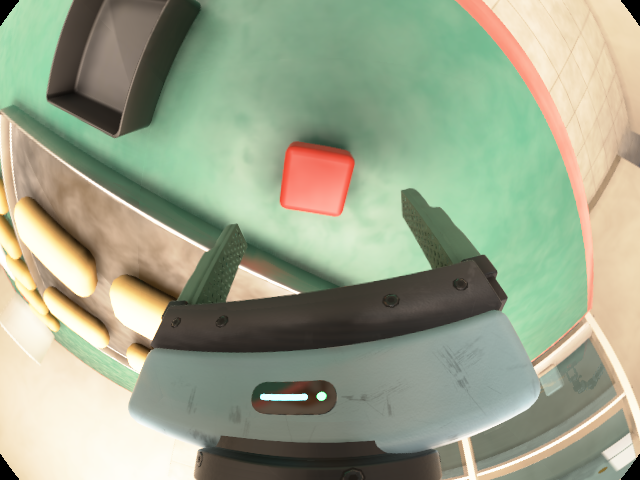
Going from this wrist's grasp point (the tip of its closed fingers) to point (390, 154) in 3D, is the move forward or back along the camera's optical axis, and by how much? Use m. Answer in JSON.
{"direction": "forward", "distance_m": 0.023}

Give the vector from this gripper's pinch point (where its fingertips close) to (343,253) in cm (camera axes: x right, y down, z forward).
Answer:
(2.4, 2.8, 8.0)

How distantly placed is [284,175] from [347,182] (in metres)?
0.04

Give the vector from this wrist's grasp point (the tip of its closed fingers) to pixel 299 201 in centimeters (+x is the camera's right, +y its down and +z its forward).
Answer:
(-1.4, -1.4, 1.7)

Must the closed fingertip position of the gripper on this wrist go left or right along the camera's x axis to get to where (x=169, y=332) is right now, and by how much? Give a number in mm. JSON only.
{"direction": "left", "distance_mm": 51}

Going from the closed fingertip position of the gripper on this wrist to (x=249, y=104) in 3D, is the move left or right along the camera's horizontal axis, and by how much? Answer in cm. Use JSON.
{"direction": "left", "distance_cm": 5.4}

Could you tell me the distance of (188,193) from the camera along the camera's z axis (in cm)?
19.3

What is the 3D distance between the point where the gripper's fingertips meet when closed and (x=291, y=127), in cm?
7.7

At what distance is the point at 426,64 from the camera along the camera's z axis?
0.426ft

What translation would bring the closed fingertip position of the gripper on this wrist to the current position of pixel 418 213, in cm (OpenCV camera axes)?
(5.2, 0.0, -3.8)

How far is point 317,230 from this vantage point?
0.22 meters

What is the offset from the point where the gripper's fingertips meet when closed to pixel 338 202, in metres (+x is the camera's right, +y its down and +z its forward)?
(0.014, -0.014, 0.018)

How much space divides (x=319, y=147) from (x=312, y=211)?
4.8 centimetres

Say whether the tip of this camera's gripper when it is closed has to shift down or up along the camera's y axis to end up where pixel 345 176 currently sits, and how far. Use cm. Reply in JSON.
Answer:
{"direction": "up", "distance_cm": 3.1}

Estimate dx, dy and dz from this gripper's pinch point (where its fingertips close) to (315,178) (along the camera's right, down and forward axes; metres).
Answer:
(-0.003, -0.029, 0.007)

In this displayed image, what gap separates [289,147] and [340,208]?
2.32 inches

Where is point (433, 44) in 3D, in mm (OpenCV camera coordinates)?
(88, -152, 119)

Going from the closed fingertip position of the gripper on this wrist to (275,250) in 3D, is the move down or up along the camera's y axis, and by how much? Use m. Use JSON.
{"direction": "down", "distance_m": 0.025}

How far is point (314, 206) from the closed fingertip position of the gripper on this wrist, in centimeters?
2.3

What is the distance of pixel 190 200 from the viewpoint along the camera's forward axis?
0.20m
